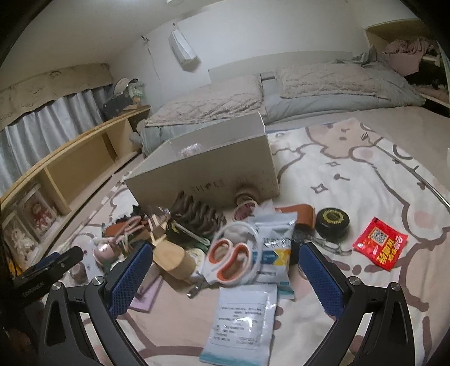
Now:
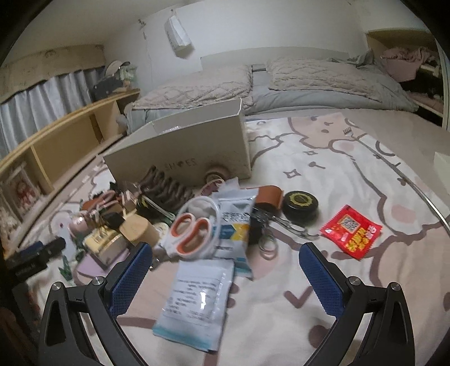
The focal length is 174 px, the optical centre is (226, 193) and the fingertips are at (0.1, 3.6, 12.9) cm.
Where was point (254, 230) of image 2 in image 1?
[293, 252]
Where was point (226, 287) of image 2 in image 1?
[272, 310]
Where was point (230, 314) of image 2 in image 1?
[277, 335]
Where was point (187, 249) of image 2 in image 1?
[227, 275]
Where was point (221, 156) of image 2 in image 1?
[249, 176]
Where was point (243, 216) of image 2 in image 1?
[284, 241]
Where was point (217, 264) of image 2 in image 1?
[260, 289]
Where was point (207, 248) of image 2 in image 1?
[249, 273]
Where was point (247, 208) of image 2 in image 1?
[287, 233]
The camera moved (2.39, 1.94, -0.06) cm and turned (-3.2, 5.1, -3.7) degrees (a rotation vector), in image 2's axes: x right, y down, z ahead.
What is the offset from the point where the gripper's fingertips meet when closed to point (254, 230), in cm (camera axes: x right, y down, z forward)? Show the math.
In image 1: (293, 252)
Lens distortion: too large to triangulate
Depth ≈ 18.3 cm
Right of the camera = (x − centre x) × depth / focal length = (254 − 226) × 18.3 / 174 = 2.9 cm
Down from the camera = (y − centre y) × depth / focal length = (230 − 193) × 18.3 / 174 = 3.9 cm
From the fingertips = (right, down, depth) − fingertips = (2.9, 3.9, 18.3) − (0.1, 3.6, 12.9) = (2.8, 0.3, 5.4) cm
If I closed now, would that point be between the fingertips? no
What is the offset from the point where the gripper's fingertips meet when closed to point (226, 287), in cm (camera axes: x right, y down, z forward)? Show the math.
In image 1: (272, 310)
Lens distortion: too large to triangulate
Depth ≈ 14.5 cm
Right of the camera ≈ 0.0 cm
Down from the camera ≈ 8.7 cm
From the fingertips = (right, down, depth) − fingertips = (0.0, 8.7, 14.5) − (0.1, 3.6, 12.9) = (-0.1, 5.1, 1.6) cm
If I closed now, would that point be between the fingertips? no
